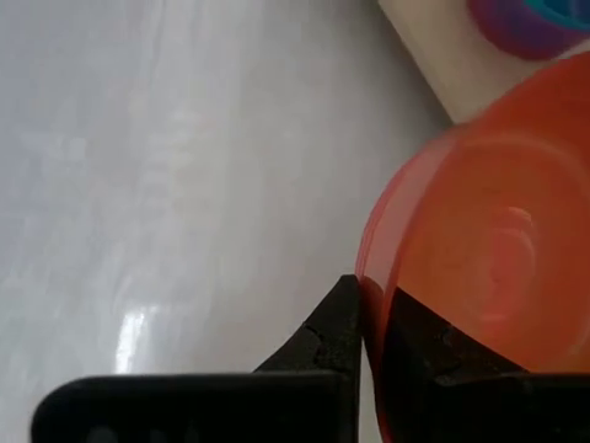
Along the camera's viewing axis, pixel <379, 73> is 340 millimeters out.
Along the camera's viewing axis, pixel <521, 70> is 311 millimeters out.
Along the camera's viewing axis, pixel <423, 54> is 301 millimeters out.
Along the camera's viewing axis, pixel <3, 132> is 274 millimeters out.
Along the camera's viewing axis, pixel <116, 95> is 294 millimeters out.
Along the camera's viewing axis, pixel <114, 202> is 275 millimeters out.
